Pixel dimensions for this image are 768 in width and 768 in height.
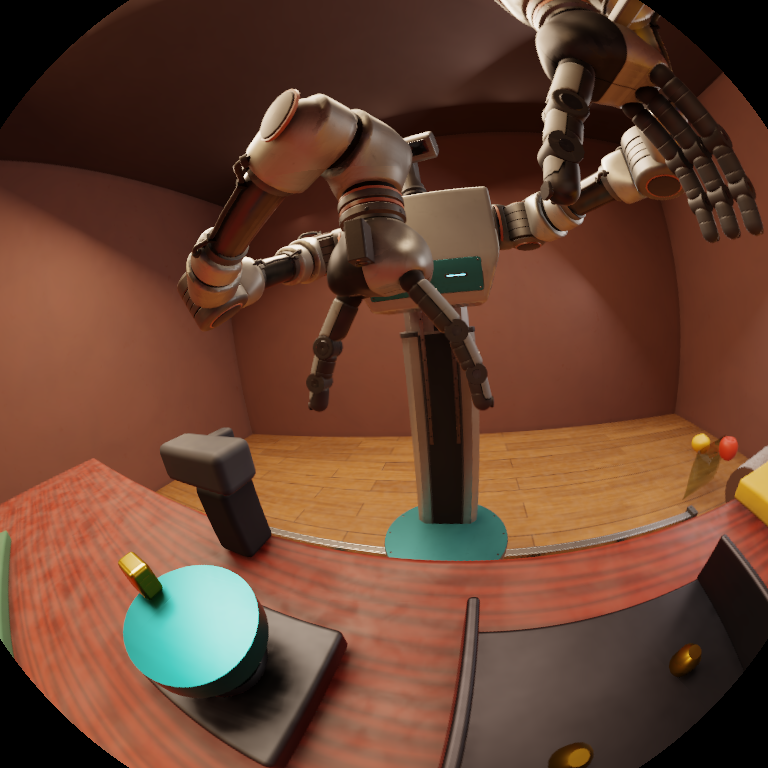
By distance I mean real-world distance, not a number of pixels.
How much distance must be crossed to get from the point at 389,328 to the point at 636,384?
2.322 metres

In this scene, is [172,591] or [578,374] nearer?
[172,591]

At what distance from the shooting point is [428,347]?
0.796 m

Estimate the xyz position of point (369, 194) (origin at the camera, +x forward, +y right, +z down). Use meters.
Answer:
(0.187, -0.012, -0.152)

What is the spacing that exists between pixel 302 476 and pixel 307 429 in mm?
855

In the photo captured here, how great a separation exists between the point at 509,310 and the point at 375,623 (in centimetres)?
221.0

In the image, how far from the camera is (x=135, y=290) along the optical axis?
1.521 metres

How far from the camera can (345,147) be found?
0.536ft

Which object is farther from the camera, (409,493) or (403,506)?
(409,493)

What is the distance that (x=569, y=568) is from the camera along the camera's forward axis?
171mm

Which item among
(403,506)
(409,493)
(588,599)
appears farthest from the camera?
(409,493)

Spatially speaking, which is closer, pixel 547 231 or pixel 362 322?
pixel 547 231

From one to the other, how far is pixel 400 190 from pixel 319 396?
0.206 metres

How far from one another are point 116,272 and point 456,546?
9.063 feet

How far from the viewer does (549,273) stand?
1821 mm

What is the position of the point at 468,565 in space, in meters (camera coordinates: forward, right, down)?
(0.211, 0.078, 0.168)

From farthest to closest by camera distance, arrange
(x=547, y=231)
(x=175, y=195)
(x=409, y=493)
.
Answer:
(x=175, y=195)
(x=409, y=493)
(x=547, y=231)

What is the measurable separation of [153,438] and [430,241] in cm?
241.6

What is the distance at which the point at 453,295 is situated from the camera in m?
0.583

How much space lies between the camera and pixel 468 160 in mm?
1748

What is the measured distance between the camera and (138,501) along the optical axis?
32.4 centimetres

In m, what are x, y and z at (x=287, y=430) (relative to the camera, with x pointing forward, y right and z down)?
(2.777, -1.015, 0.489)

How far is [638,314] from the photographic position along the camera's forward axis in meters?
1.641
